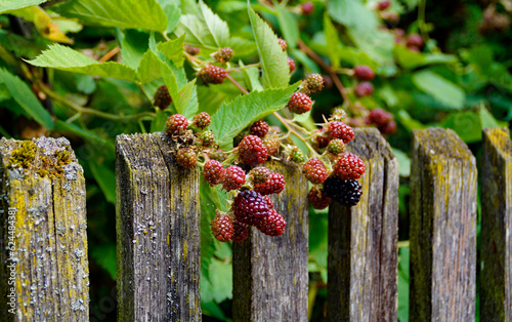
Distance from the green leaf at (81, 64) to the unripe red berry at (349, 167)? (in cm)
16.7 cm
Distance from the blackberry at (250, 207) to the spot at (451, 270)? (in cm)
18.9 cm
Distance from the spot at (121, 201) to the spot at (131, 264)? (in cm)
3.6 cm
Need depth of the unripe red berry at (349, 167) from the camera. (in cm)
41.3 cm
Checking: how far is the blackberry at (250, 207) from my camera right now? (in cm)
39.0 cm
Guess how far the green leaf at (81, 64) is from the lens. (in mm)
418 mm
